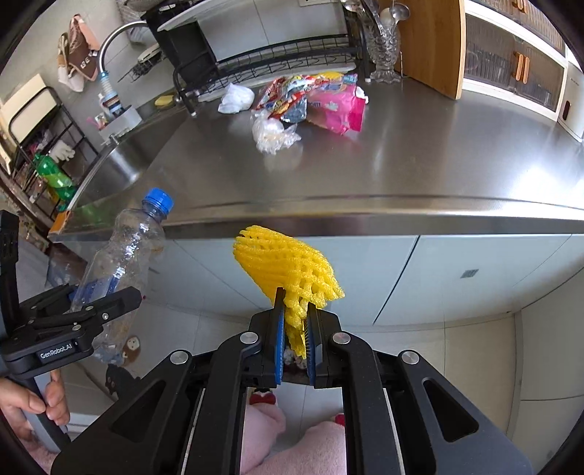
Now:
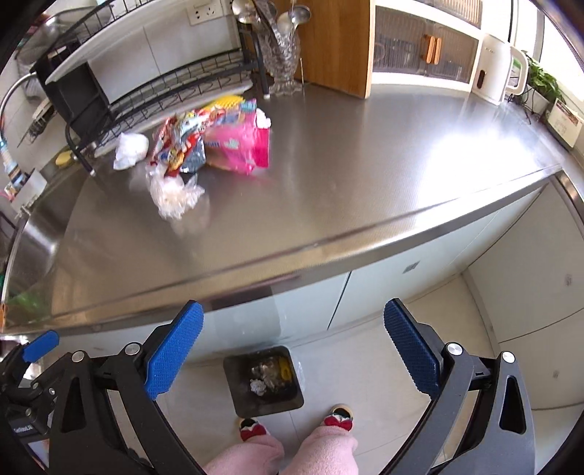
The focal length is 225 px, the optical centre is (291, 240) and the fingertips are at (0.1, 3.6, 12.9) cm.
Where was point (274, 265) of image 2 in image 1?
[346, 203]
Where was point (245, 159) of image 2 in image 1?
[341, 121]
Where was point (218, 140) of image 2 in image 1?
[320, 101]
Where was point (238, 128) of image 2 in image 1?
[339, 94]
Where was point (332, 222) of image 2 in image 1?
[406, 185]
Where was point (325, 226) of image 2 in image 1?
[399, 186]
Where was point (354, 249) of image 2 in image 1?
[421, 209]
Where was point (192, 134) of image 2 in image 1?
[298, 91]
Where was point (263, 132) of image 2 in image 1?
[360, 101]
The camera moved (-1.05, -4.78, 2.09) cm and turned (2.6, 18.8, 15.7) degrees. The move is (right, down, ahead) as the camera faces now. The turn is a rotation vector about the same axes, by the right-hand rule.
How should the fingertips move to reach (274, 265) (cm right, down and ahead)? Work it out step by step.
Same point in image 1: (346, 203)
Lens distortion: small
Corrected for the turn = (346, 203) rotated by (-2.6, -18.8, -15.7) degrees = (261, 211)
Disparity in y = 211 - 265 = -54 px
Pixels from centre = 211 - 240 = -29 px
Depth = (focal length · move down - pixels from centre · move ahead) / disparity = (225 · (-4.78) - (-29) · 2.09) / (-54) = (-1075.5 - (-60.61)) / (-54) = -1014.89 / (-54) = 18.8 cm
Right of the camera = (x - centre x) · depth / focal length = (274 - 291) · 18.8 / 225 = -1.4 cm
Down from the camera = (y - centre y) · depth / focal length = (265 - 240) · 18.8 / 225 = 2.1 cm
From the fingertips = (right, down, depth) - fingertips = (-1.4, 2.1, 18.8) - (0.1, 3.6, 12.9) = (-1.5, -1.5, 5.9) cm
Would closing now pinch that exact spot? no
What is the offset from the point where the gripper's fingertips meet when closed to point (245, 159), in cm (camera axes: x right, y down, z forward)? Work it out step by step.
Same point in image 1: (341, 121)
Lens distortion: too large to triangulate
Depth by eye ≈ 23.1 cm
Right of the camera ≈ -5.0 cm
Down from the camera ≈ -8.8 cm
From the fingertips = (right, down, depth) - fingertips = (-5.0, -8.8, 23.1) - (0.1, 3.6, 12.9) = (-5.1, -12.4, 10.2) cm
Would closing now pinch that exact spot? no
